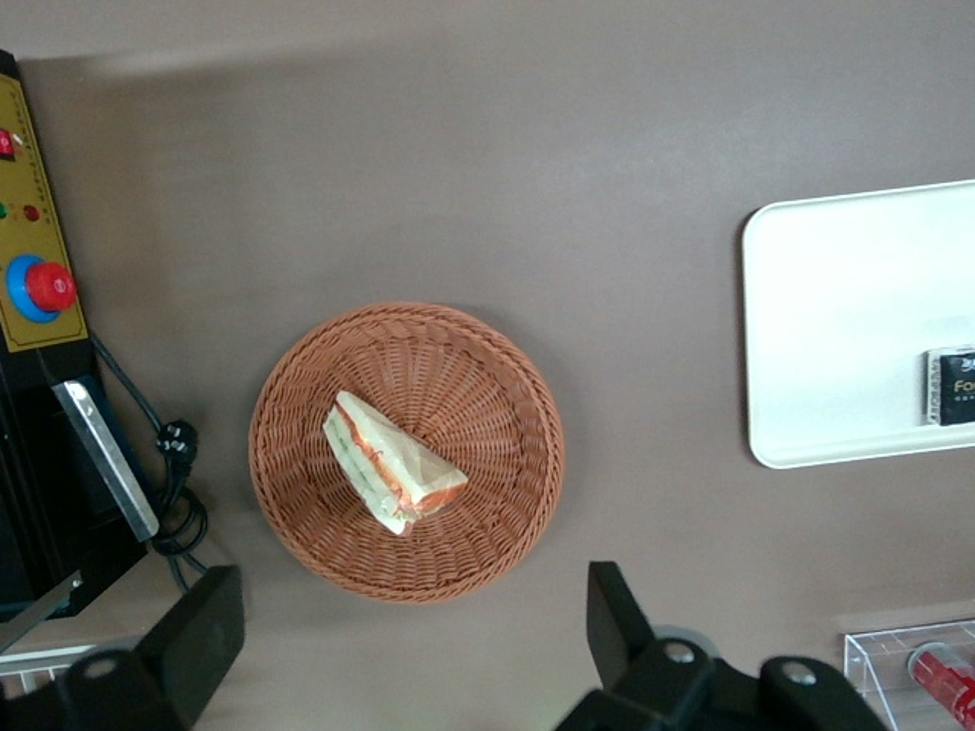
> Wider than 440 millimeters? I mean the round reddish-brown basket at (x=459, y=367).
Nope.
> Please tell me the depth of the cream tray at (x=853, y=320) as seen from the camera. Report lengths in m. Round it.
0.58 meters.
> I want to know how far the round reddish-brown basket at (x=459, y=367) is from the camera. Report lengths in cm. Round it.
57 centimeters.
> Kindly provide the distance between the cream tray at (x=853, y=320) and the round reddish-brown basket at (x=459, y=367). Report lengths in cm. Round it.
39 centimeters.
